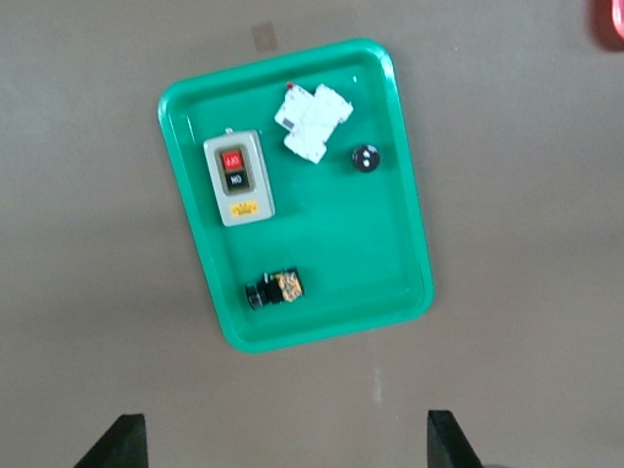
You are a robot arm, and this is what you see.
**Question:** Tell me the distance from the camera to the green tray at <401, 224>. Answer in metres.
**Answer:** 0.576

**Question:** what depth is the surface at <440, 408> at
Answer in metres.
**Answer:** 0.640

